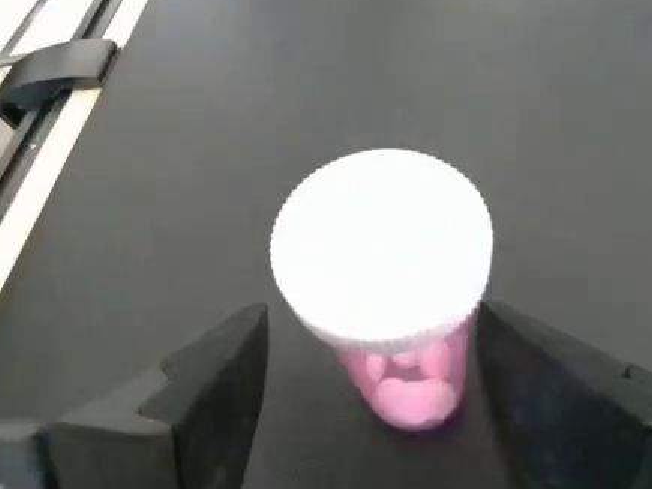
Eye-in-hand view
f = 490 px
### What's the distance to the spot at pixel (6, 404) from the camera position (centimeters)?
13 cm.

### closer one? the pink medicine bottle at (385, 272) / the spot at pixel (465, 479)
The pink medicine bottle at (385, 272).

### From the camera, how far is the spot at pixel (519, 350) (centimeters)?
9 cm.

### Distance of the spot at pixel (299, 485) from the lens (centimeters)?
10 cm.

